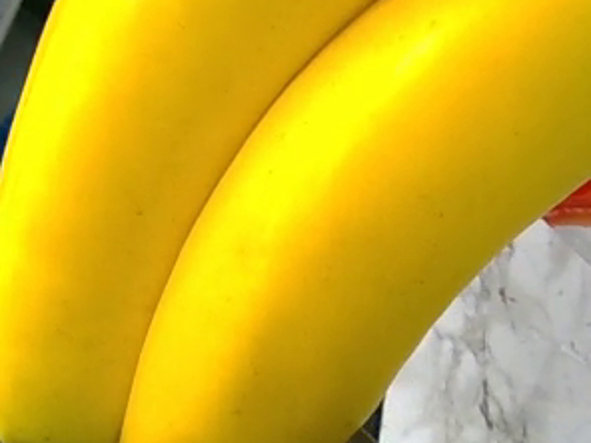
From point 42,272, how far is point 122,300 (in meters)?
0.011

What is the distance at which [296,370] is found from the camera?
103 millimetres

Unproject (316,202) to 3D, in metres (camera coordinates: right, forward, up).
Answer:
(0.002, 0.097, 0.002)

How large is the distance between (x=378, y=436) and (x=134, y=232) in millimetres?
401

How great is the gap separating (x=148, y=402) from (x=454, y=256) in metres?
0.046

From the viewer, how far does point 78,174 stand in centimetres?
9.9

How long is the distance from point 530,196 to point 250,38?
39 mm

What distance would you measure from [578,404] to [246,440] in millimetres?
346

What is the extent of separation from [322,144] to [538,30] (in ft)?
0.089

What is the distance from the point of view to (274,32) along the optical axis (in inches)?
3.81

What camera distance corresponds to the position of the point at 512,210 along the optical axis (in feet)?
0.333

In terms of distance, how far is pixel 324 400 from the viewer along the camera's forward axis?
0.106 meters

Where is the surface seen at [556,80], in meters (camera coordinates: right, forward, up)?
(0.030, 0.097, 0.016)

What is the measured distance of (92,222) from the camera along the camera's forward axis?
3.94 inches

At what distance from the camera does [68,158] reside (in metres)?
0.098

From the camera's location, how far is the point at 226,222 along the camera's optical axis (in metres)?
0.101

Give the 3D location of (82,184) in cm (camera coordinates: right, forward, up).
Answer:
(-2.7, 9.9, 0.5)

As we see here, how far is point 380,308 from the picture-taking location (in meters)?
0.102
